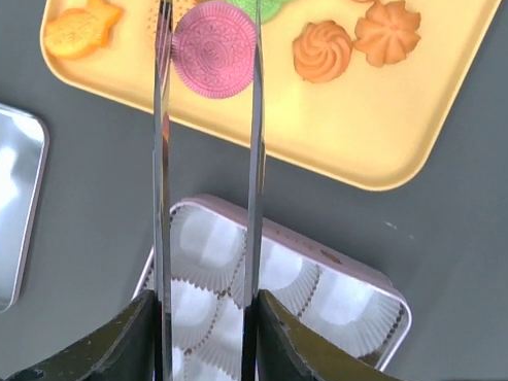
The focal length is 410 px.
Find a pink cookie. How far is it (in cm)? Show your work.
Pixel: (214, 48)
Endpoints: (171, 49), (254, 49)
Apparent span = 254 − 171 = 83 px
Physical span ≈ 2.6 cm
Depth = focal length × physical span ÷ apparent span = 410 × 2.6 ÷ 83 = 12.8 cm
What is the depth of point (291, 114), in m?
0.304
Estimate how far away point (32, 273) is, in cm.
37.2
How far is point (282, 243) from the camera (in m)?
0.273
